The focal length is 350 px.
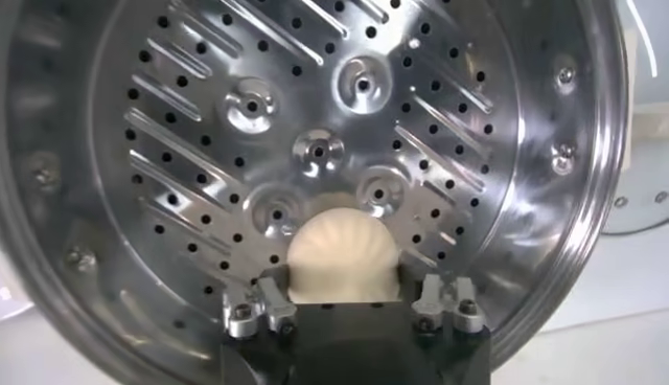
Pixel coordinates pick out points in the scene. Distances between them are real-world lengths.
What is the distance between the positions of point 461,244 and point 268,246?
13.9cm

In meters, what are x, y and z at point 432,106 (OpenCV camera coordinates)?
(0.059, -0.057, 0.219)

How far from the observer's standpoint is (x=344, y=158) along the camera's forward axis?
245mm

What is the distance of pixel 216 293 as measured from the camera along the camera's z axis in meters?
0.24

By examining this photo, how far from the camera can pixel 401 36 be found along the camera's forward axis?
0.21m

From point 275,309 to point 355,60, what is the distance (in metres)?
0.15

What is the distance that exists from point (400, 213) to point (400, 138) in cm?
5.8

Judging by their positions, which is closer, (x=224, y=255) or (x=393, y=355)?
(x=393, y=355)

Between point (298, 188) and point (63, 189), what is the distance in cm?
13.6

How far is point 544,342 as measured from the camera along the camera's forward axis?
1.469 feet

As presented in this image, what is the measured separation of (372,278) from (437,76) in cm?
13.5

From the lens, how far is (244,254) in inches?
9.69

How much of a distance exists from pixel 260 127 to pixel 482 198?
0.498 feet

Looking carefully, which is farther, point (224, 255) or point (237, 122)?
point (224, 255)

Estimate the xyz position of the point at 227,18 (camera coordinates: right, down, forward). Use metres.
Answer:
(-0.063, -0.101, 0.196)

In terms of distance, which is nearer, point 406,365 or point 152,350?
point 406,365

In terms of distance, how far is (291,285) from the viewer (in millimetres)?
228

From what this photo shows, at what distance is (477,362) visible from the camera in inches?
5.28

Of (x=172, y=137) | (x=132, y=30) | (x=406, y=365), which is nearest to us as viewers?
(x=406, y=365)

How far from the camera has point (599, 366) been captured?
45.7 cm

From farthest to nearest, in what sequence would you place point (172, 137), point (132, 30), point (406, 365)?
point (172, 137) > point (132, 30) > point (406, 365)

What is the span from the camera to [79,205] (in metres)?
0.21

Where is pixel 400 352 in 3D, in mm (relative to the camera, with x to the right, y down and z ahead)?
(24, 60, 132)
